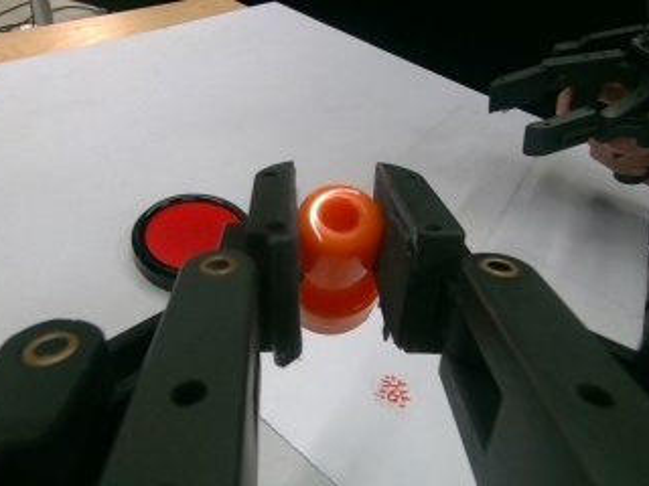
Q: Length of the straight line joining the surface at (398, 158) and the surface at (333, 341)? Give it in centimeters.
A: 19.5 centimeters
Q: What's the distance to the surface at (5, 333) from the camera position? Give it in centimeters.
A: 18.8 centimeters
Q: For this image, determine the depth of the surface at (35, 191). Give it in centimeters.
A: 25.2 centimeters
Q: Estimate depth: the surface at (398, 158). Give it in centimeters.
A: 36.9 centimeters
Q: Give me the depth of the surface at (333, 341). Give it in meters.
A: 0.226 meters
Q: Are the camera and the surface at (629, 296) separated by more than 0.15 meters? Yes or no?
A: Yes
